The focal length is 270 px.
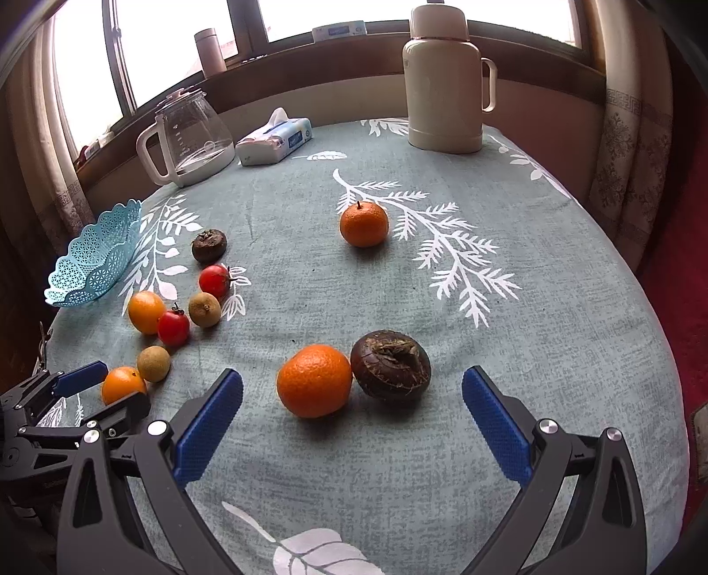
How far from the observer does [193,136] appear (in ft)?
1.365

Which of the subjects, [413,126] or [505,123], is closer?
[413,126]

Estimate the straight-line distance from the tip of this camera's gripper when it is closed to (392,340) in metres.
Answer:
0.024

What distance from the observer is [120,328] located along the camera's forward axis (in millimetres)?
208

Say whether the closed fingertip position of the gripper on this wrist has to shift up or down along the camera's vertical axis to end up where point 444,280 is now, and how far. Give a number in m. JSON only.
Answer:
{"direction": "up", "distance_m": 0.045}

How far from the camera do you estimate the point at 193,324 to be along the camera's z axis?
0.199 metres

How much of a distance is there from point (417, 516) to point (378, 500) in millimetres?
20

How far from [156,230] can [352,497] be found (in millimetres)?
433

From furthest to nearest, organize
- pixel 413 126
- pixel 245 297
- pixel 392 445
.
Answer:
pixel 413 126 → pixel 245 297 → pixel 392 445

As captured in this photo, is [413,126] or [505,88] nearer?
[413,126]

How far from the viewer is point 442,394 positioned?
0.435 feet

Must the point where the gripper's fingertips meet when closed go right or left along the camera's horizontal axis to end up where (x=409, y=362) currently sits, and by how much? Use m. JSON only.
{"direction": "right", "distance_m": 0.027}

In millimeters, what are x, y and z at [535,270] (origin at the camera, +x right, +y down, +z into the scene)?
(143, -16, 176)

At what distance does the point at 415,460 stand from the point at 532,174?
346mm

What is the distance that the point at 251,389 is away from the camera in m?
0.150

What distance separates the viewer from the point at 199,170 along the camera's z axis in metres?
0.446

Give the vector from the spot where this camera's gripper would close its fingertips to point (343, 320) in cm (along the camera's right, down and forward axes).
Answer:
(-0.6, -1.8, 5.0)

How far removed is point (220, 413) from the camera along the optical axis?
0.087m

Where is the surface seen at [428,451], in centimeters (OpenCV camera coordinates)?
(3.7, 7.7, 11.2)

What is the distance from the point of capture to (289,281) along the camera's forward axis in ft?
0.691

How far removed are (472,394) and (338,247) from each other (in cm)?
16.7

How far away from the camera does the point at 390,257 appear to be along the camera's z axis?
20.9 centimetres

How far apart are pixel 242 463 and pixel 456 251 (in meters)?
0.207

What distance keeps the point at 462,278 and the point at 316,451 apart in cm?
14.7

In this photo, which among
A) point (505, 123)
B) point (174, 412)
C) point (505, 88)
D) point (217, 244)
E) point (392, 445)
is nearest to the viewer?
point (392, 445)

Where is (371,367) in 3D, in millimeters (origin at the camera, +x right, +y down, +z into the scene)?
(9, 36, 124)

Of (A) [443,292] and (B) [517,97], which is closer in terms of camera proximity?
(A) [443,292]
